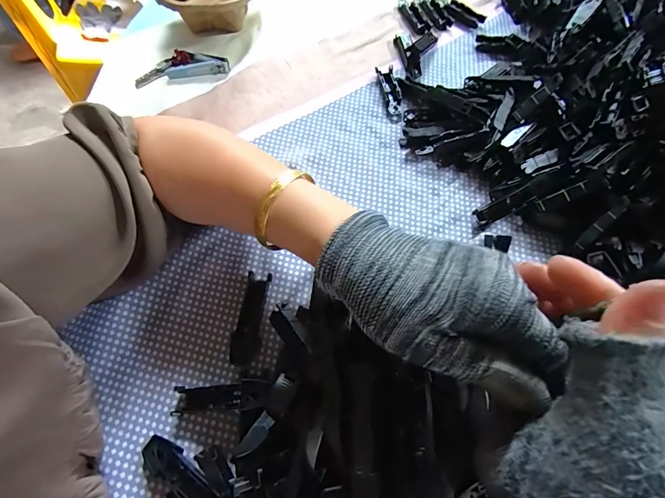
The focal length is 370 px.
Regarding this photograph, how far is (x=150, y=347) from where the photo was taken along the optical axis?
268 mm

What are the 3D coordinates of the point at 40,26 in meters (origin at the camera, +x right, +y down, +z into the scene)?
(-0.824, -0.630, 1.032)

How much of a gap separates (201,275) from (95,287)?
78 millimetres

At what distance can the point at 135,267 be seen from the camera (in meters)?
0.263

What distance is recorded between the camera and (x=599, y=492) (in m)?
0.115

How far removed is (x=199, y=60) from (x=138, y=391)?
33.1 cm

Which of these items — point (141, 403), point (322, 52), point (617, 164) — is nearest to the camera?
point (141, 403)

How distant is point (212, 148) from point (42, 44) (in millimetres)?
1292

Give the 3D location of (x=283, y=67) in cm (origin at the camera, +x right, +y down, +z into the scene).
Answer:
(-5.3, -19.6, 39.5)

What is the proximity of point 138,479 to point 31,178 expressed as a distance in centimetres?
19.2

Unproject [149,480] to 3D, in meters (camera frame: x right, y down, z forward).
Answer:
(-0.116, 0.147, 0.232)

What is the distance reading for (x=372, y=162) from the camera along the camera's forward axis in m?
0.343

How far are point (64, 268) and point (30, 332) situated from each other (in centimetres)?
4.6

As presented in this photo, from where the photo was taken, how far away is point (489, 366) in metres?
0.149

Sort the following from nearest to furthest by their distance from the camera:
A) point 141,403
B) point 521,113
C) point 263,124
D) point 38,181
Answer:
point 38,181 < point 141,403 < point 521,113 < point 263,124

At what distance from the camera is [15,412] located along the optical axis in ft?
0.534

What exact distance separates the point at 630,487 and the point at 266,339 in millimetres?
211

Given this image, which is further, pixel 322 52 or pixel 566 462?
pixel 322 52

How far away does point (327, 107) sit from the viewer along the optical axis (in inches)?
14.68

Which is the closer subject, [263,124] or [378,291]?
[378,291]

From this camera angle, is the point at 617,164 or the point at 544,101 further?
the point at 544,101

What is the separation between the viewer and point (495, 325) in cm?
14.9

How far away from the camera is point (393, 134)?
0.357 metres
